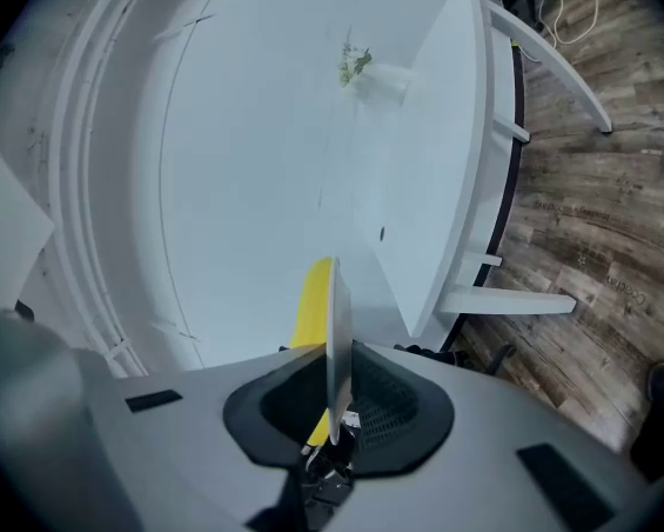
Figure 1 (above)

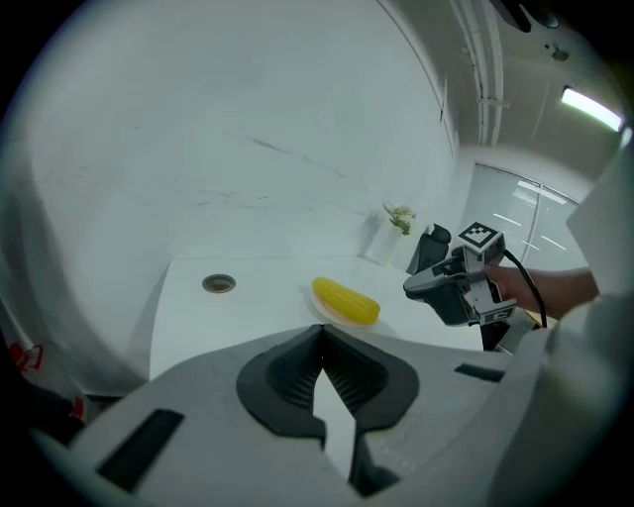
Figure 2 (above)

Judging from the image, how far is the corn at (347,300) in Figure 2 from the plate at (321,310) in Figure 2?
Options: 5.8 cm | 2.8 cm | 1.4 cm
5.8 cm
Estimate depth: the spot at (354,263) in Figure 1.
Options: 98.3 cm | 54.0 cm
98.3 cm
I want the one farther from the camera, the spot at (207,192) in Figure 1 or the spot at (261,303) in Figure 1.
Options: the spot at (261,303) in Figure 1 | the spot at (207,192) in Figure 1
the spot at (261,303) in Figure 1
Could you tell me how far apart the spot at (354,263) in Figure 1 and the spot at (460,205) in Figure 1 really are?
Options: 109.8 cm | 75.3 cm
75.3 cm
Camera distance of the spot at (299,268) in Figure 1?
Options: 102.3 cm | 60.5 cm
102.3 cm
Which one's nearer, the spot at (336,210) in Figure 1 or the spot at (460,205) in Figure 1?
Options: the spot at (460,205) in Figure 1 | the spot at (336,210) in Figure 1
the spot at (460,205) in Figure 1
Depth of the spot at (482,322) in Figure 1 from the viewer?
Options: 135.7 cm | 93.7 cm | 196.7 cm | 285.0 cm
93.7 cm
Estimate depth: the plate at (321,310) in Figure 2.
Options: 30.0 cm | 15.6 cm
30.0 cm
